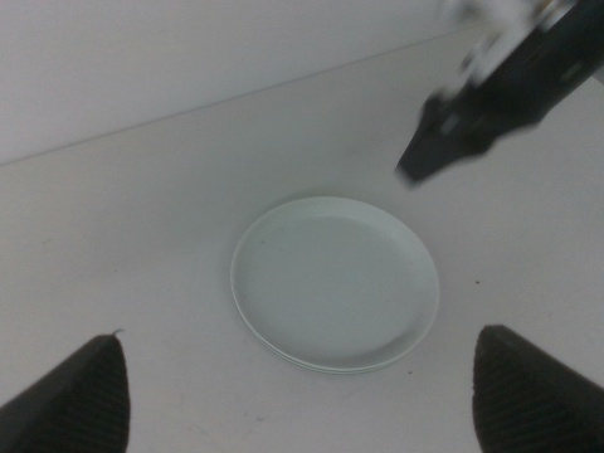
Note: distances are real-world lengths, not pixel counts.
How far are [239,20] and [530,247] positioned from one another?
0.386 m

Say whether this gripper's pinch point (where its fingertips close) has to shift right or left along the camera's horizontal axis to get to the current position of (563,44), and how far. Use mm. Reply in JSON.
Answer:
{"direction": "right", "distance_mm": 149}

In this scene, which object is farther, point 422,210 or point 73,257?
point 422,210

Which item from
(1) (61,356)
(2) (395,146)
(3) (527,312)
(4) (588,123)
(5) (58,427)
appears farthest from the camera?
(4) (588,123)

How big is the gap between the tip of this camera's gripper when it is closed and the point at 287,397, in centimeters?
36.3

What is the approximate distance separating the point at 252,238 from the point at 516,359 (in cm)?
46.0

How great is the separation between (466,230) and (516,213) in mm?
64

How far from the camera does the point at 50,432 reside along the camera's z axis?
83mm

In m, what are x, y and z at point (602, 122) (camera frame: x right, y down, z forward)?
(0.368, -0.127, 0.712)

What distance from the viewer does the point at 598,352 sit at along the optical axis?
1.672 ft

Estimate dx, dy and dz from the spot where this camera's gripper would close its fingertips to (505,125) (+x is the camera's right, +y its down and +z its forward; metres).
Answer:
(0.131, -0.095, 0.257)

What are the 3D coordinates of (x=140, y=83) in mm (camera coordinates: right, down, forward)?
(-175, -155, 614)

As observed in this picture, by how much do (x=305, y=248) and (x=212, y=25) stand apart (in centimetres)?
26.0

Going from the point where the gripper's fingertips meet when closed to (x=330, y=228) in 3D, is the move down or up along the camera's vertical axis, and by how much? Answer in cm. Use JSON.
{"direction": "up", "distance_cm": 2.7}

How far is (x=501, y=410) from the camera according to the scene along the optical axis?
0.349 feet

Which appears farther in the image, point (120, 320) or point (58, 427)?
point (120, 320)

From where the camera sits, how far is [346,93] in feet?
2.343

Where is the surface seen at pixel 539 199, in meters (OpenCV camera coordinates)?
(0.255, -0.029, 0.622)

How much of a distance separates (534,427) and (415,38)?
0.757 m

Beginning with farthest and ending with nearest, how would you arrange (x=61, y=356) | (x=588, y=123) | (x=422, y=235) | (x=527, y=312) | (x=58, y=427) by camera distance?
(x=588, y=123) > (x=422, y=235) > (x=527, y=312) > (x=61, y=356) > (x=58, y=427)

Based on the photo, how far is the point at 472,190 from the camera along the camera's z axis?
2.047ft

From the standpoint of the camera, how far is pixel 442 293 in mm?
538

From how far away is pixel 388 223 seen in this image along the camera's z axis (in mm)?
574

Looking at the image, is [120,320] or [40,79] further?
[40,79]

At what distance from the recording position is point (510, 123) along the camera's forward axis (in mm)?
375

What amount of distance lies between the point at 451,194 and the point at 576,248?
0.439ft

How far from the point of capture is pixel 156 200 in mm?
585
